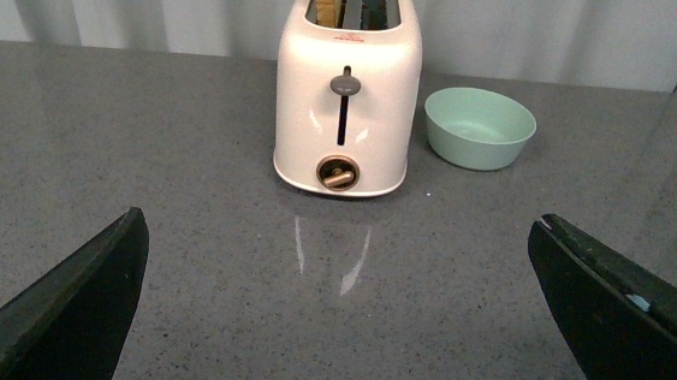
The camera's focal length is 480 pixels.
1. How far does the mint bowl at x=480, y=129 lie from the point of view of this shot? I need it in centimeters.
58.9 cm
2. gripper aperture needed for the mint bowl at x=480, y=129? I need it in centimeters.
11.6 cm
